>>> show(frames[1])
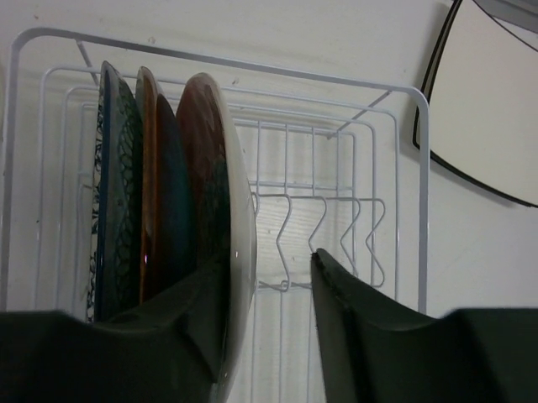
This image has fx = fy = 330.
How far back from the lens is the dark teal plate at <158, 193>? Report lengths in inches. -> 4.7 in
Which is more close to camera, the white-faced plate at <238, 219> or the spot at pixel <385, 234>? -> the white-faced plate at <238, 219>
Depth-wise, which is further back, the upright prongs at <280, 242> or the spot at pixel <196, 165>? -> the upright prongs at <280, 242>
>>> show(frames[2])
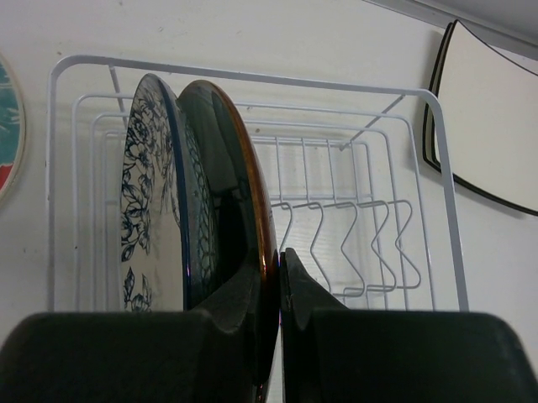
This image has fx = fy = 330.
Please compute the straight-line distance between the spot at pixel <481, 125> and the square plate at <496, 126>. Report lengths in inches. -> 1.2 in
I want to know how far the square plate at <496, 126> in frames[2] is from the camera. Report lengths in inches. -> 17.9 in
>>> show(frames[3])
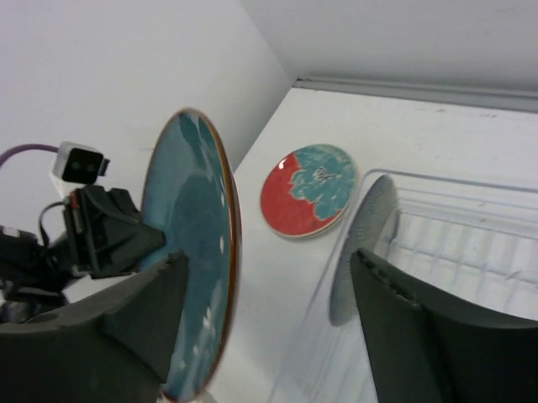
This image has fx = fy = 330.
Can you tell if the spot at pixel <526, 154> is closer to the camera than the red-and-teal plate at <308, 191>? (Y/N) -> Y
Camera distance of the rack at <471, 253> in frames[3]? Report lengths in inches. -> 19.1 in
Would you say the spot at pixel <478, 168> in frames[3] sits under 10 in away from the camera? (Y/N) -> N
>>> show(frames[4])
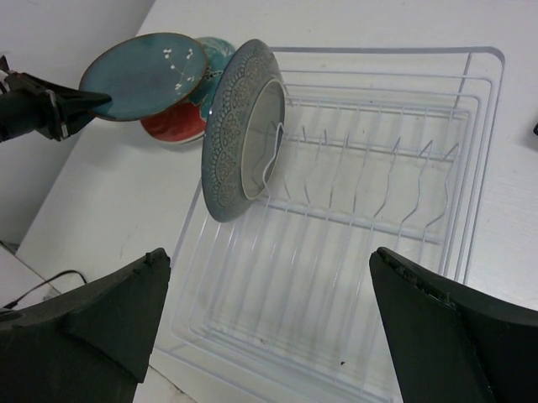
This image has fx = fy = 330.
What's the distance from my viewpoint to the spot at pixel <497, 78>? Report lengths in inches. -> 16.7 in
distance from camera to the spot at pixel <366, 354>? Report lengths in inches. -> 15.3 in
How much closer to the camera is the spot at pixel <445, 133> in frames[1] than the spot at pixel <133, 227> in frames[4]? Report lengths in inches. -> 6.9 in
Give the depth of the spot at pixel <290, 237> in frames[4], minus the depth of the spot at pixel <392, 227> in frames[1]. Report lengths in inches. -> 2.5 in
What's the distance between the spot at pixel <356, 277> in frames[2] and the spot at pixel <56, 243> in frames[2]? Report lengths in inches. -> 11.7 in
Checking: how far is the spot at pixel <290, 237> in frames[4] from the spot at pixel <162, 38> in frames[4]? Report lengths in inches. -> 16.8 in
